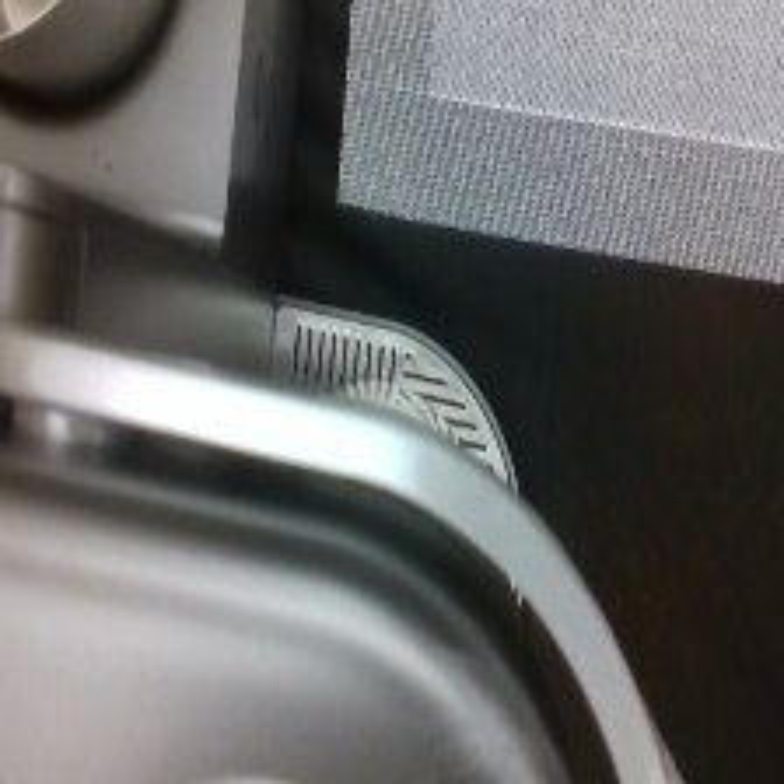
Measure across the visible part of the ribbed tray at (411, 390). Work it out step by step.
Actual span ≈ 10.8 cm
Edges: (277, 320), (494, 425)
Span in the image = √((494 - 277)² + (425 - 320)²) = 241 px
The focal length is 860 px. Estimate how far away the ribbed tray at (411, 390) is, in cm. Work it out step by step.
Distance = focal length · actual span / span in the image = 860 · 10.8 / 241 = 38.5 cm
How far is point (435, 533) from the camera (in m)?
0.13
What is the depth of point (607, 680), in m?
0.13
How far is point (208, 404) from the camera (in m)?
0.13
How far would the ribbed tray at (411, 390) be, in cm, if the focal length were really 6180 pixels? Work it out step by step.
Distance = focal length · actual span / span in the image = 6180 · 10.8 / 241 = 276.9 cm
